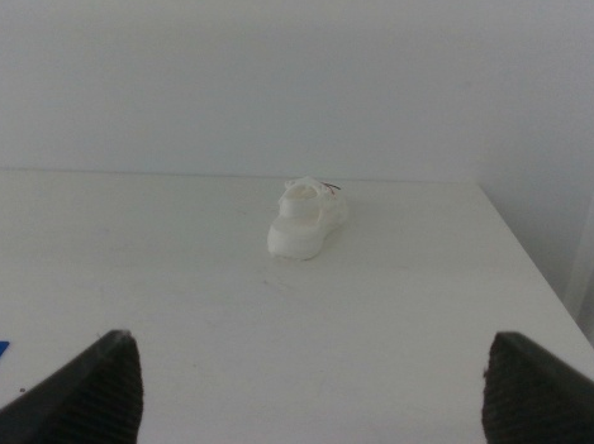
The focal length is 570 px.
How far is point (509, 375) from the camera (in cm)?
10.8
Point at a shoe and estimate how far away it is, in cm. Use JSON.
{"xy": [305, 222], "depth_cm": 48.8}
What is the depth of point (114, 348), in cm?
10.2
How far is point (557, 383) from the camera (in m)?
0.093
